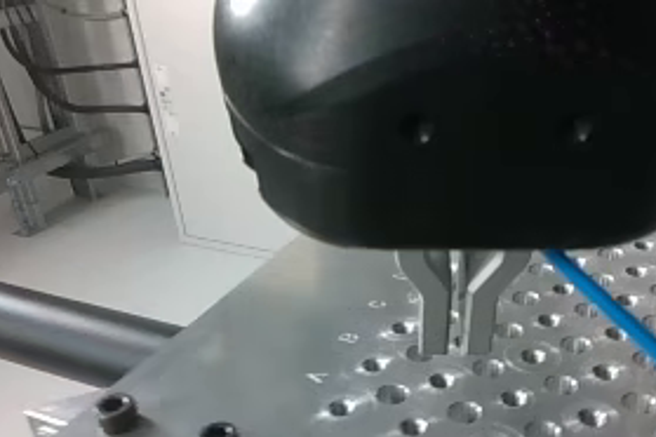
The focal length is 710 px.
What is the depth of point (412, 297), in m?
0.230
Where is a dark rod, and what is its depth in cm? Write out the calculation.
Pixel: (81, 341)
Edge pixels: (22, 363), (38, 294)
Span in pixels = √((38 − 22)² + (363 − 294)²) = 71 px
Real span ≈ 2.7 cm
Distance from the camera = focal length × real span ÷ span in pixels = 710 × 2.7 ÷ 71 = 27.0 cm
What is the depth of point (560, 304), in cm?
22.5
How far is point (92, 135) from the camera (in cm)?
193.2
